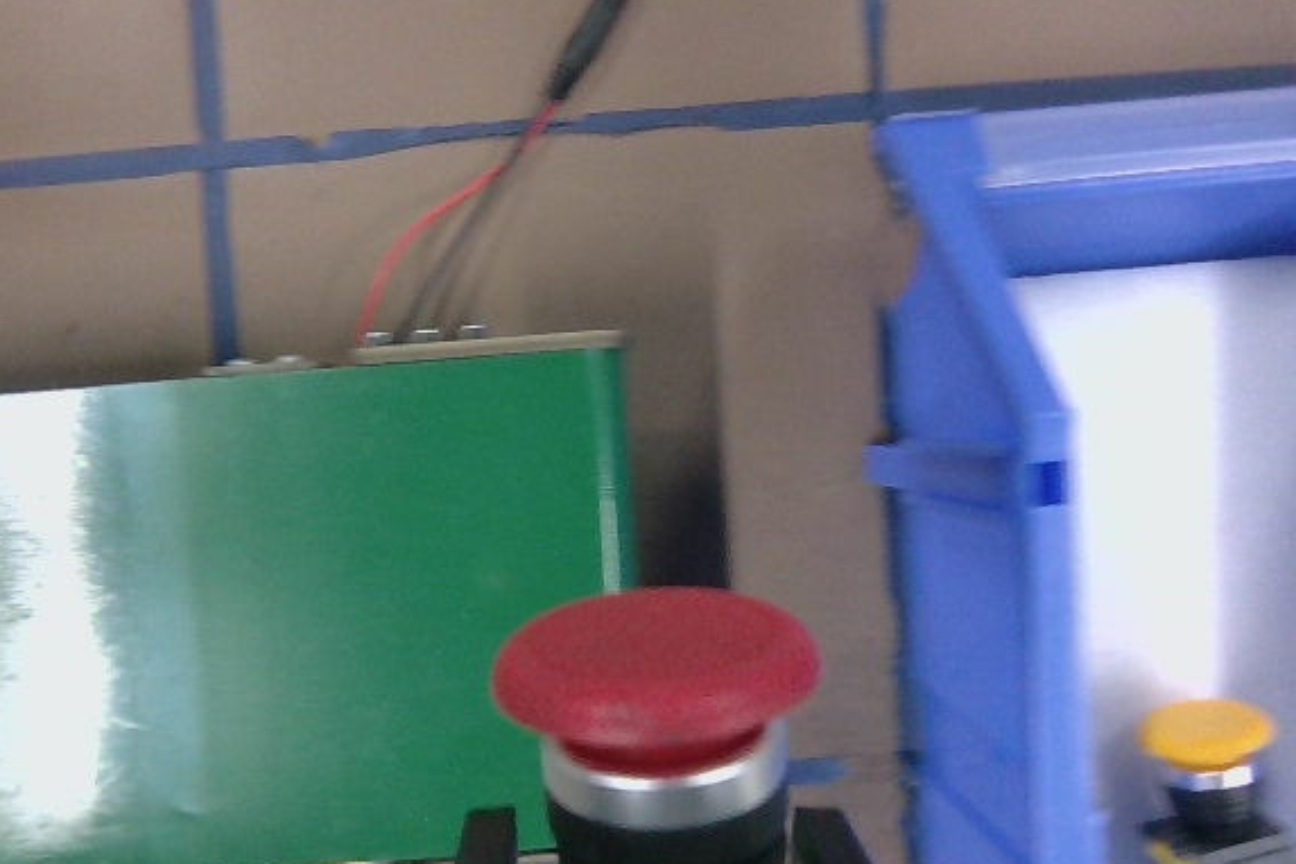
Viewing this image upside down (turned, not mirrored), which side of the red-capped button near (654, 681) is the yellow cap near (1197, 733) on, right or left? left
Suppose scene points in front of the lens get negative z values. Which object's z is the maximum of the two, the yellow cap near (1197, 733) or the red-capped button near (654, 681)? the red-capped button
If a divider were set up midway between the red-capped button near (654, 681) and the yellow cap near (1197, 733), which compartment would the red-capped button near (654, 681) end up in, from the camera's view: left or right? left
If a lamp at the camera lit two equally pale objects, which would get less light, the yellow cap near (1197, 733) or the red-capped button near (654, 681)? the yellow cap
